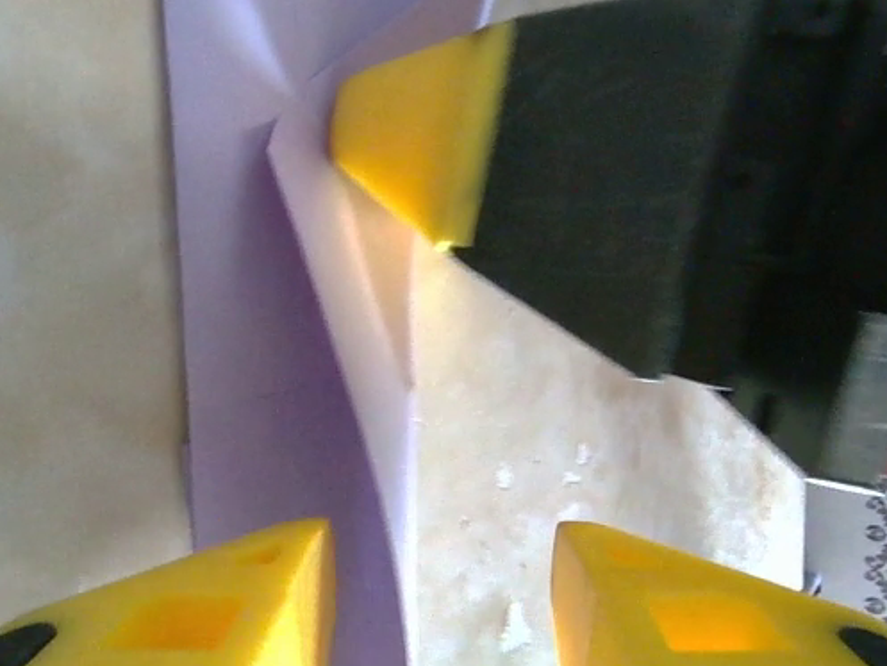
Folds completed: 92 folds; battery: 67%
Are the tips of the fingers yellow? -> Yes, they're yellow.
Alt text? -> A black tool with a yellow tip presses on a folded purple sheet on a mottled pale surface.
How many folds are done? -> 92 folds
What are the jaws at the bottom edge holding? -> They look open, with nothing gripped between them.
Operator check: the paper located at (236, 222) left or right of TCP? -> left
